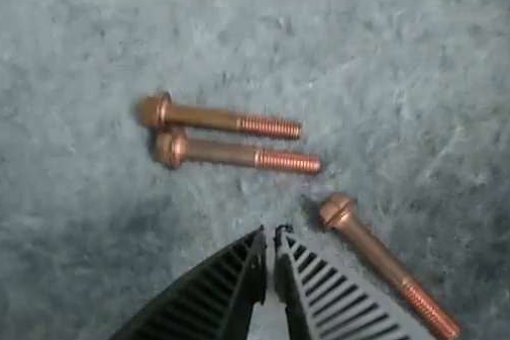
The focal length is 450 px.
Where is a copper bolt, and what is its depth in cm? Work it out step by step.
Pixel: (336, 211)
Edge pixels: (328, 200), (439, 335)
Size in the image = sqrt((439 - 328)**2 + (335 - 200)**2) = 175 px
True size ~ 7.0 cm
Depth = focal length * true size / size in the image = 450 * 7.0 / 175 = 18.0 cm
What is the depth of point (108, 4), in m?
0.256
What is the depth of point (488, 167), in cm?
21.0
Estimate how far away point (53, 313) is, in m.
0.195
